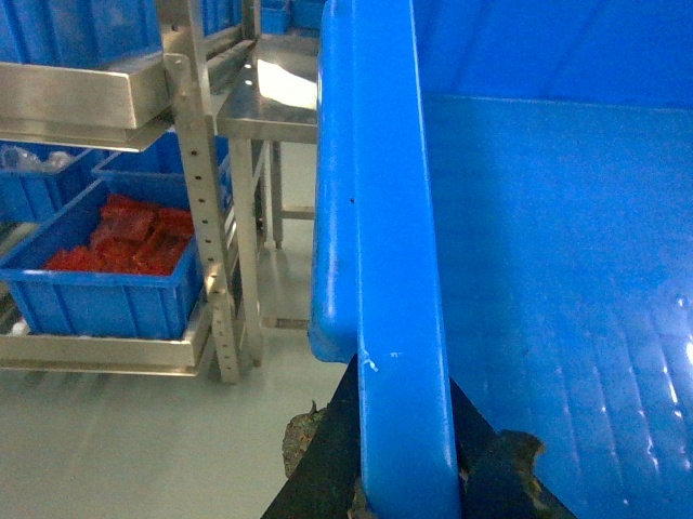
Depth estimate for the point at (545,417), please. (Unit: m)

0.224 metres.

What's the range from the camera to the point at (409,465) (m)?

0.064 metres.

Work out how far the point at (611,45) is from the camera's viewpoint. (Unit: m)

0.279 metres.

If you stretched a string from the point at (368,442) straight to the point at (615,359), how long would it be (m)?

0.225 metres.

